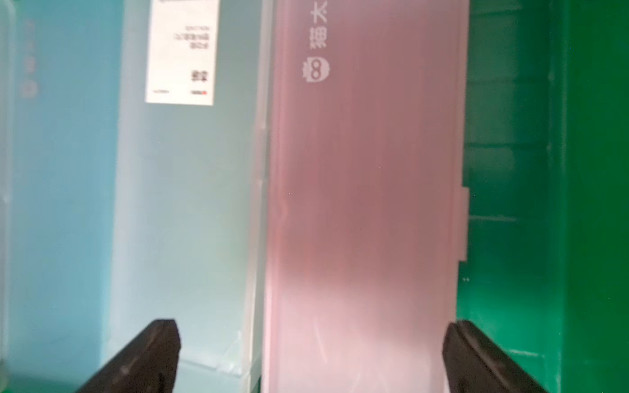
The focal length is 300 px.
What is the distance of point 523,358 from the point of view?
0.127 metres

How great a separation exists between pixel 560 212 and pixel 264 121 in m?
0.122

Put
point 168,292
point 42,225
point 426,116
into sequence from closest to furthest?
1. point 426,116
2. point 168,292
3. point 42,225

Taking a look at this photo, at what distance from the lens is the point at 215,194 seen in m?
0.132

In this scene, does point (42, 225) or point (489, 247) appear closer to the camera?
point (489, 247)

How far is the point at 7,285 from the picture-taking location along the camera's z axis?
0.575 ft

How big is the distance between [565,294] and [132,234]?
184 millimetres

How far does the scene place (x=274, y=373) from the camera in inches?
5.30

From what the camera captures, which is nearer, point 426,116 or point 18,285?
point 426,116

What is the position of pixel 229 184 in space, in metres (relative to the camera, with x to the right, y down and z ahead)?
(-0.036, -0.006, 0.130)

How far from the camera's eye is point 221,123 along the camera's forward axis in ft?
0.422

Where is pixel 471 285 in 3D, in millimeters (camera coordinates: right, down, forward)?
(66, 34, 129)

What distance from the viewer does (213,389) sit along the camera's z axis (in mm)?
139

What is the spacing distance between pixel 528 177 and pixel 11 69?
0.862 ft

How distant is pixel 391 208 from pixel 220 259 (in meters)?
0.074

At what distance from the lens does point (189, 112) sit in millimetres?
131

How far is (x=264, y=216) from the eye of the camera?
12.9cm

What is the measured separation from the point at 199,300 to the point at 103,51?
4.89 inches

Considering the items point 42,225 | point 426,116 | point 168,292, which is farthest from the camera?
point 42,225

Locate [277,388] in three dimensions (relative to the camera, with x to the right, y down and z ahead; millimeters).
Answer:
(-15, 74, 135)

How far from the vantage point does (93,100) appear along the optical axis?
15.3 cm

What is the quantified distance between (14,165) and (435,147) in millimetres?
219
